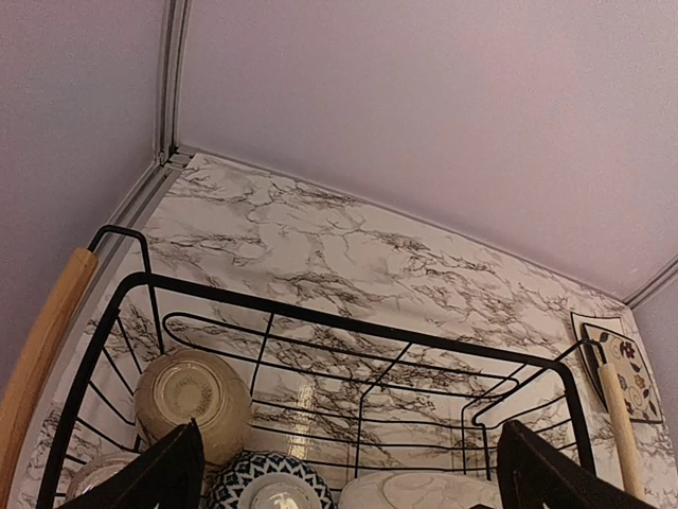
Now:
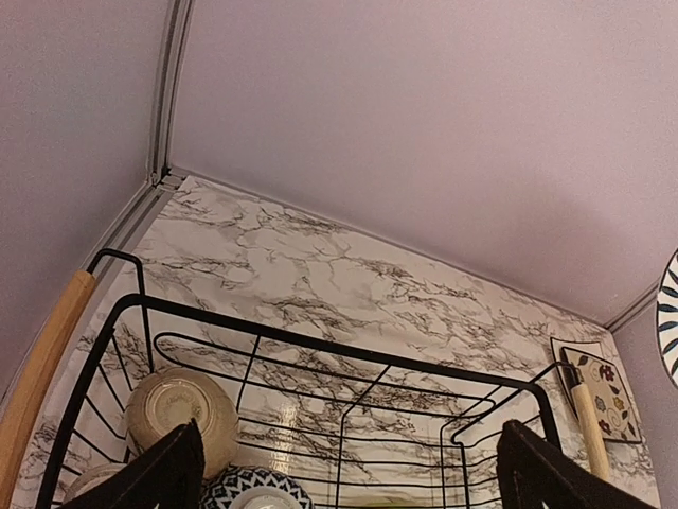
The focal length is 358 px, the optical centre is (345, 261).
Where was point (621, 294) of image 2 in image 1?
[640, 268]
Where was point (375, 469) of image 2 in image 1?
[394, 450]
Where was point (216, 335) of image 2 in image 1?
[228, 314]
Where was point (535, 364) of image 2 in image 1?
[556, 339]
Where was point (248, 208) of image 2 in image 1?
[258, 183]
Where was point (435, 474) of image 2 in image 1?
[457, 454]
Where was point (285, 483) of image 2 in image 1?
[300, 468]
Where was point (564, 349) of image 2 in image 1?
[584, 325]
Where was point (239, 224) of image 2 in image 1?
[250, 199]
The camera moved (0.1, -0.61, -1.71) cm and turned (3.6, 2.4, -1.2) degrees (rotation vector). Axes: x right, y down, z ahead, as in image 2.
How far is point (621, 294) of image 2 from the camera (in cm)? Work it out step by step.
In image 1: (640, 268)
Lens distortion: too large to triangulate
Depth by eye ≈ 74.3 cm
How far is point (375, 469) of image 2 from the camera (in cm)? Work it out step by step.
In image 1: (394, 450)
Lens distortion: too large to triangulate
Depth by eye ≈ 37.0 cm
